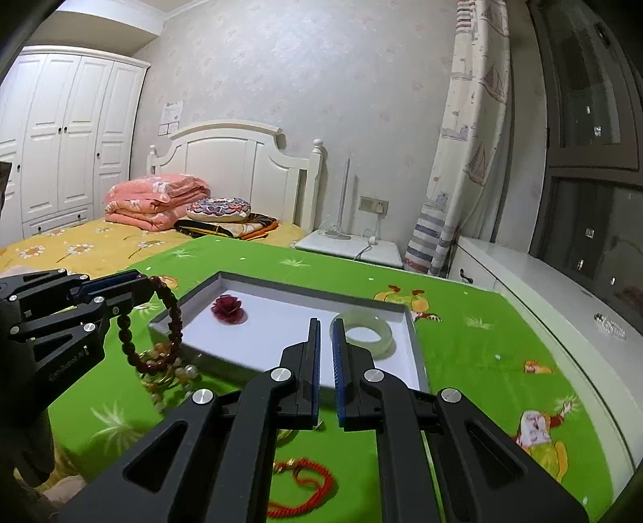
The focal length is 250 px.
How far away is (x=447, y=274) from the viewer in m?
0.95

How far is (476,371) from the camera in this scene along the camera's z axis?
24.7 centimetres

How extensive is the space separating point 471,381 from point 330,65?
1.69 metres

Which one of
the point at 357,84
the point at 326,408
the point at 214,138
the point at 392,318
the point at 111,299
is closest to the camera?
the point at 111,299

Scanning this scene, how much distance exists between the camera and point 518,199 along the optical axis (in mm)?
794

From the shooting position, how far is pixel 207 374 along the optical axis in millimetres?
209

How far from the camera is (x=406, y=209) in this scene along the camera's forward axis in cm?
139.2

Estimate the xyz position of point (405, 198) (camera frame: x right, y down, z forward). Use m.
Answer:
(0.486, -0.394, 1.373)

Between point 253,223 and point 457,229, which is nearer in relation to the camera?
point 457,229

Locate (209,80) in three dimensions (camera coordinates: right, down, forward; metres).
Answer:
(-0.875, -1.421, 1.355)

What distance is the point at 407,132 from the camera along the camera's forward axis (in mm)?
1241

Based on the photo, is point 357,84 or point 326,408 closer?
point 326,408

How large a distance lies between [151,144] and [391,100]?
1.99m

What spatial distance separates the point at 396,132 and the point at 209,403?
4.982ft

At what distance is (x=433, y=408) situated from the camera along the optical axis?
64 mm

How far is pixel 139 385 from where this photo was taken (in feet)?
0.56

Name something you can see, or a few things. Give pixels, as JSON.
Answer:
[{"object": "white cabinet", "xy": [543, 282]}, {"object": "red cord", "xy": [310, 479]}, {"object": "bracelet", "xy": [174, 318]}, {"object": "bed", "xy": [80, 246]}, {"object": "bangle", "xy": [362, 332]}, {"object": "gold ring", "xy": [173, 372]}]

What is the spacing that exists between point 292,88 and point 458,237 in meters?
1.32
